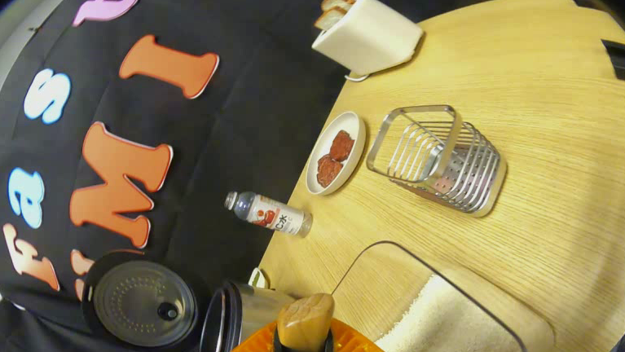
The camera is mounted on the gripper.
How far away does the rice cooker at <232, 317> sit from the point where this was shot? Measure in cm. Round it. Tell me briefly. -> In this image, the depth of the rice cooker at <232, 317> is roughly 25 cm.
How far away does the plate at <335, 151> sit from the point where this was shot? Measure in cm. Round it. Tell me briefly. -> In this image, the depth of the plate at <335, 151> is roughly 57 cm.
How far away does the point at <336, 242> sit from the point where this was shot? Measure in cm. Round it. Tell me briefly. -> In this image, the depth of the point at <336, 242> is roughly 44 cm.
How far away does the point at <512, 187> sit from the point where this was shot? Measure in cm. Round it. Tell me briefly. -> In this image, the depth of the point at <512, 187> is roughly 19 cm.
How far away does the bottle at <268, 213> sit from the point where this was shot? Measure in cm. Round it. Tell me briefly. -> In this image, the depth of the bottle at <268, 213> is roughly 52 cm.
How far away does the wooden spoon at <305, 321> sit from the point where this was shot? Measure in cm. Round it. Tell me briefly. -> In this image, the depth of the wooden spoon at <305, 321> is roughly 10 cm.
